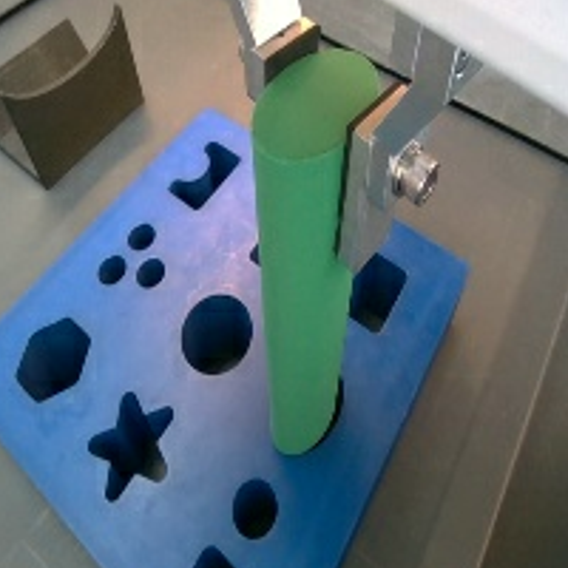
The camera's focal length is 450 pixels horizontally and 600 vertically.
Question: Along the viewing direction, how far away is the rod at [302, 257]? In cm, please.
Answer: 14.5cm

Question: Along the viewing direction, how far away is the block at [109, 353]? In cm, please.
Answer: 26.5cm

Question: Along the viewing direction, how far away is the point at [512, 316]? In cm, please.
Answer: 32.3cm

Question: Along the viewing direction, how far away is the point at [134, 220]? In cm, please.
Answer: 31.4cm

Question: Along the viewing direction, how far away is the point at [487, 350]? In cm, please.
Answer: 31.1cm

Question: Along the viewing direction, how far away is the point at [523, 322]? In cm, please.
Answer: 32.1cm

